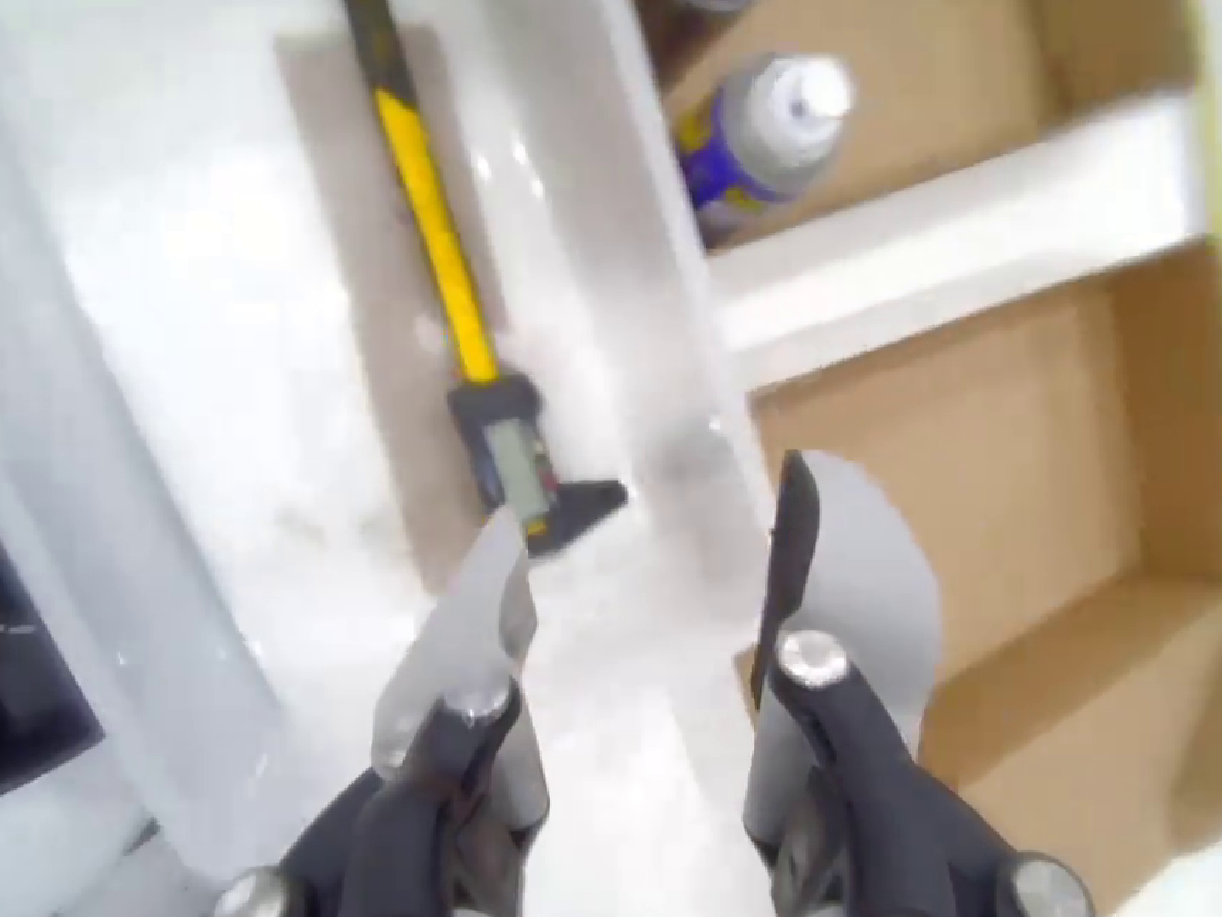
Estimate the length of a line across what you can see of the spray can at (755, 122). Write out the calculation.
True span ~ 4.1 cm
Edges: (729, 77), (799, 194)
Span in pixels = sqrt((799 - 729)**2 + (194 - 77)**2) = 136 px
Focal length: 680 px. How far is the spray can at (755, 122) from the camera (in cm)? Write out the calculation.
Depth = focal length * true span / span in pixels = 680 * 4.1 / 136 = 20.5 cm
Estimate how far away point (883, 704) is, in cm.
8.7
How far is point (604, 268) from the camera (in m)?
0.27
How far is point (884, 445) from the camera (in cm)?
36.2
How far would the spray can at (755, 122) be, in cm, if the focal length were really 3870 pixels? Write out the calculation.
Depth = focal length * true span / span in pixels = 3870 * 4.1 / 136 = 116.7 cm
